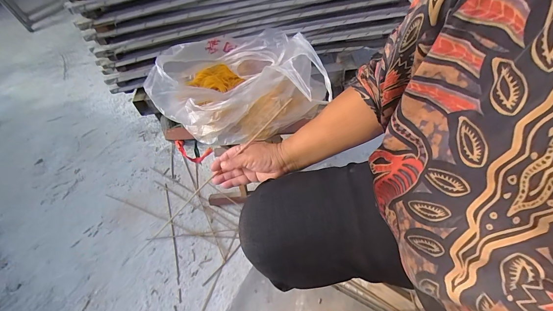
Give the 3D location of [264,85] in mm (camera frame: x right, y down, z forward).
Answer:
(-22, -134, 530)

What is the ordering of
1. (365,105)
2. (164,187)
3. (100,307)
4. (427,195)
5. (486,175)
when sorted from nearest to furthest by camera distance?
(486,175) < (427,195) < (365,105) < (100,307) < (164,187)

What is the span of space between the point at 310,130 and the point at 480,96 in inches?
10.28

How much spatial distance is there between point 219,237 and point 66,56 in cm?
146.9

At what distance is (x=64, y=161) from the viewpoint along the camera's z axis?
3.497 ft

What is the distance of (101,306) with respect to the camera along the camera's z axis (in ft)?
2.366

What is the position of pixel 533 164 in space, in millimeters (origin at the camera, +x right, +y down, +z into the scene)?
(138, 5, 150)

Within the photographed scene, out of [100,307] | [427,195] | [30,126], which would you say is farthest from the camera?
[30,126]

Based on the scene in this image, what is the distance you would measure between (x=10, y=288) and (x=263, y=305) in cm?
74.8

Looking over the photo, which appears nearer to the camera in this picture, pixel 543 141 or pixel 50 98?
pixel 543 141

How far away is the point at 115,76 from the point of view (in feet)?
2.586

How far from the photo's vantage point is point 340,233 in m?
0.352

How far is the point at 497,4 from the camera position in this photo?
0.536 feet

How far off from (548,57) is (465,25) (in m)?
0.053

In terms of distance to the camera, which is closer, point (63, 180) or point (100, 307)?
point (100, 307)

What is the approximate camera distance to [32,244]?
86.9 centimetres

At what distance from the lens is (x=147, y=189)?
0.922m

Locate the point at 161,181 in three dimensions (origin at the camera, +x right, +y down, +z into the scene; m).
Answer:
(-0.387, 0.086, 0.931)

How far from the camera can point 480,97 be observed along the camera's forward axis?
176 millimetres

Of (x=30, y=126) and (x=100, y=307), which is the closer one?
(x=100, y=307)

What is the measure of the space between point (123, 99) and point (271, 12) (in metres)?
0.814

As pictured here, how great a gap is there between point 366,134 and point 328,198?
0.116m

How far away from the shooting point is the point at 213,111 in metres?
0.491
